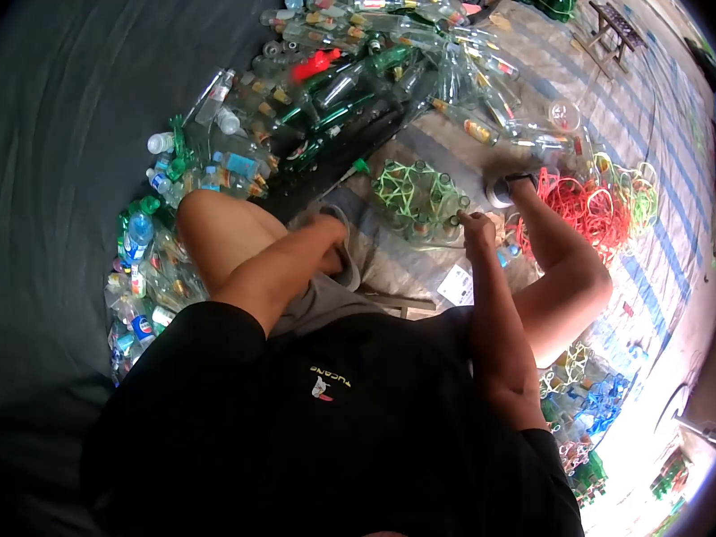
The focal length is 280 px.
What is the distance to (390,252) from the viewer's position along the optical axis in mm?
849

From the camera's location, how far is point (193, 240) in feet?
1.267

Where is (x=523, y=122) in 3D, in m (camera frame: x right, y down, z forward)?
(0.552, -0.472, 0.693)

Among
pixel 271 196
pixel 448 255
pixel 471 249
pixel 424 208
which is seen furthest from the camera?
pixel 271 196

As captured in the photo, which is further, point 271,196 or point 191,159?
point 271,196

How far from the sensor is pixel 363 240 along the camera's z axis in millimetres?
853

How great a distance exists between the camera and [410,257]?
2.718 ft

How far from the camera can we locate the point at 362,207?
85.2cm

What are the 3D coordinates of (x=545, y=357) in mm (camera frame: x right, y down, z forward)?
(334, 161, 390)

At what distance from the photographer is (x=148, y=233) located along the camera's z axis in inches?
29.15

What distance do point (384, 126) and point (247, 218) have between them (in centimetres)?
63.2

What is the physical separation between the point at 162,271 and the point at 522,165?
139.3 cm

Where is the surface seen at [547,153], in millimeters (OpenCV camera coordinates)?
(666, -390, 731)

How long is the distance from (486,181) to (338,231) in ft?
1.785

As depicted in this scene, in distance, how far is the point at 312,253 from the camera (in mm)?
457

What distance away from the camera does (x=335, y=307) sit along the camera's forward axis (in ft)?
1.595

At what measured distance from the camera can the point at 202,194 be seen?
0.392m

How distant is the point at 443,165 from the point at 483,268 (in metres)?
0.489

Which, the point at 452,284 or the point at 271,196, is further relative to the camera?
the point at 271,196

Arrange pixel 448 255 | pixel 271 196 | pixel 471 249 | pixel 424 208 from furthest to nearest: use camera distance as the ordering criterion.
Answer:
1. pixel 271 196
2. pixel 448 255
3. pixel 424 208
4. pixel 471 249

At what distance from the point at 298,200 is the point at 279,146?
0.234 meters

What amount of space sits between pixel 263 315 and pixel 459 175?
0.757m
